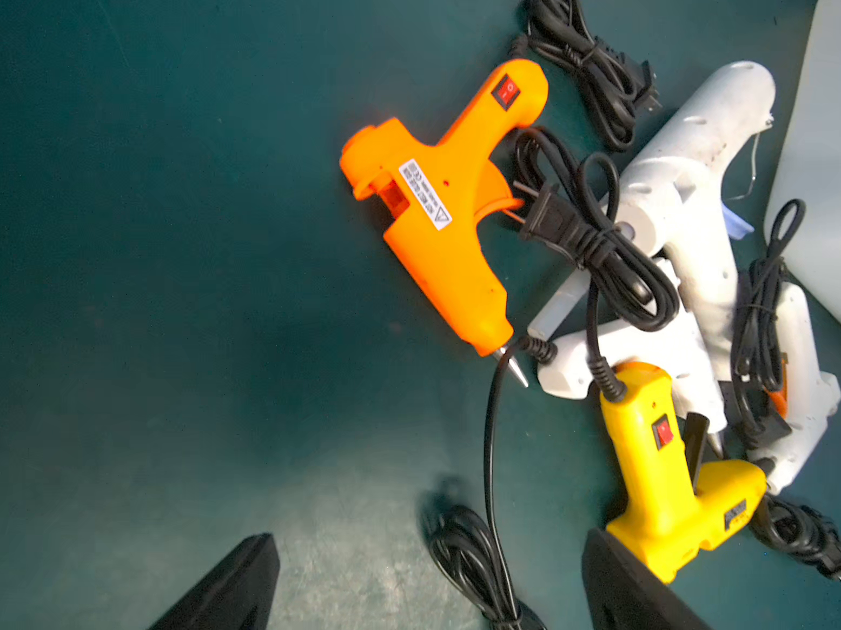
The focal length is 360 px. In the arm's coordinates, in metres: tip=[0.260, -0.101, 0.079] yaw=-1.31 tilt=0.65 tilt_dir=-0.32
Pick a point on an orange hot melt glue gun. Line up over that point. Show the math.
Orange hot melt glue gun: pixel (439, 185)
Going straight down, the gripper lands at: (377, 460)
Offset right in the image ≈ 0.017 m
Offset up in the image ≈ 0.104 m
Image right, in the arm's axes = (cos(yaw), sin(yaw)) = (cos(-1.31), sin(-1.31)) = (0.258, -0.966)
Image up, in the arm's axes = (-sin(yaw), cos(yaw)) = (0.966, 0.258)
Move = offset right · image right + offset up · image up = 0.017 · (0.258, -0.966) + 0.104 · (0.966, 0.258) = (0.105, 0.010) m
New position = tip + move = (0.260, -0.101) + (0.105, 0.010) = (0.365, -0.091) m
Distance to move = √(0.105² + 0.010²) = 0.105 m
Already lined up (within 0.02 m)? 0.105 ≥ 0.02, so no
